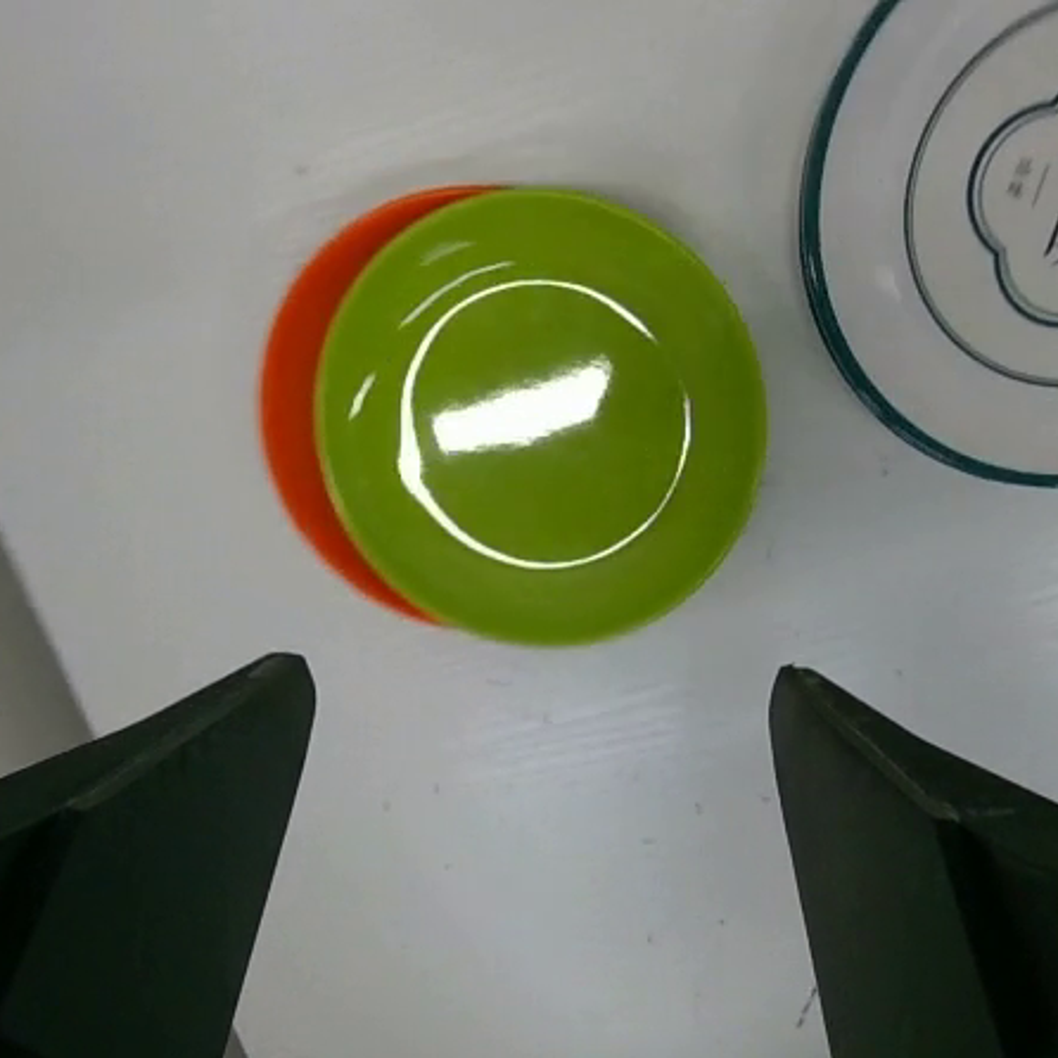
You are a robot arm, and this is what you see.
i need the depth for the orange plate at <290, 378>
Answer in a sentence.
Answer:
The distance between the lens and the orange plate at <290, 378> is 31.4 centimetres.
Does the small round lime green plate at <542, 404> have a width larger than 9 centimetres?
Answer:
Yep.
